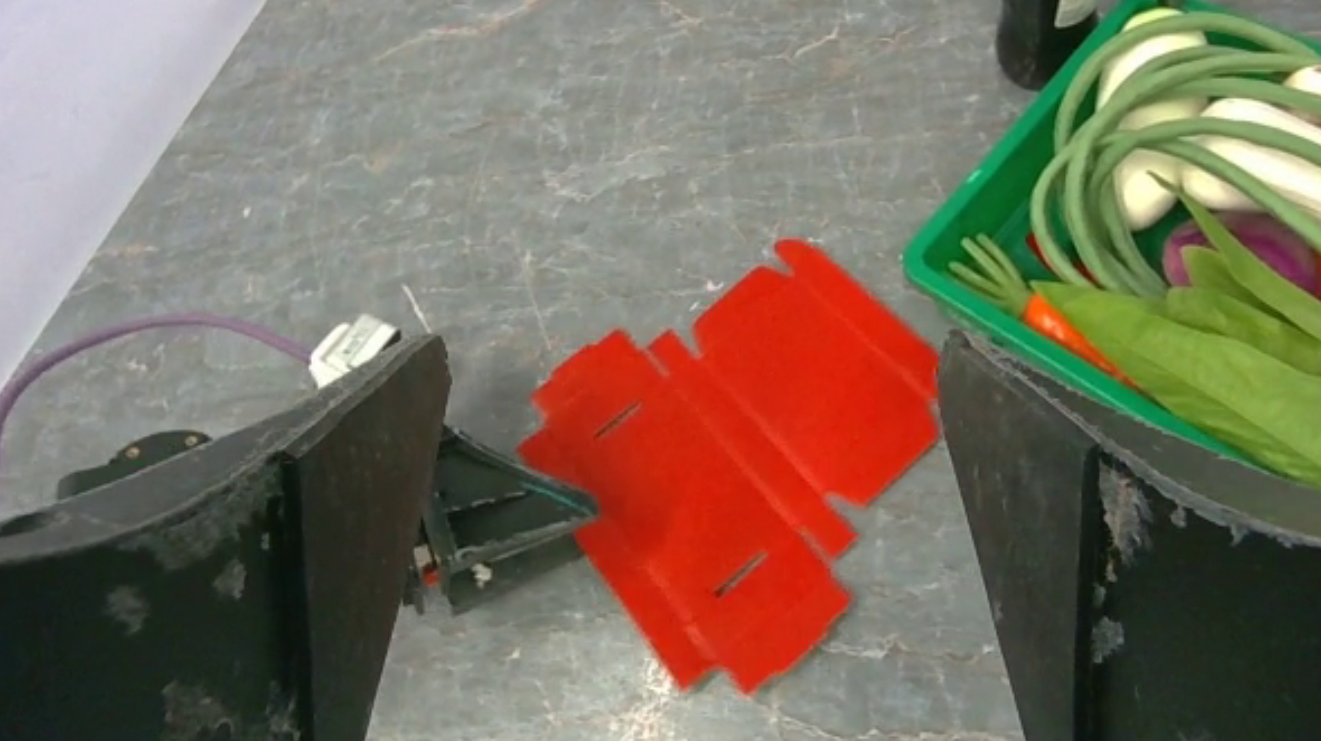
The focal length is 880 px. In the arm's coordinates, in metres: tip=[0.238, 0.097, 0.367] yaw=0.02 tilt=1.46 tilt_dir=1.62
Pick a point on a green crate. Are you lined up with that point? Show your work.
Green crate: pixel (990, 200)
Where the gripper would land if lowered vertically: (897, 653)
Gap right in the image ~ 0.089 m
Gap up in the image ~ 0.226 m
Image right, in the arm's axes = (cos(yaw), sin(yaw)) = (cos(0.02), sin(0.02)) = (1.000, 0.020)
Image up, in the arm's axes = (-sin(yaw), cos(yaw)) = (-0.020, 1.000)
Move = gap right * image right + gap up * image up = 0.089 * (1.000, 0.020) + 0.226 * (-0.020, 1.000) = (0.084, 0.228) m
Target = tip + move = (0.238, 0.097) + (0.084, 0.228) = (0.322, 0.325) m
Length of the move = sqrt(0.084**2 + 0.228**2) = 0.243 m
Lined up (within 0.02 m)? 0.243 >= 0.02, so no
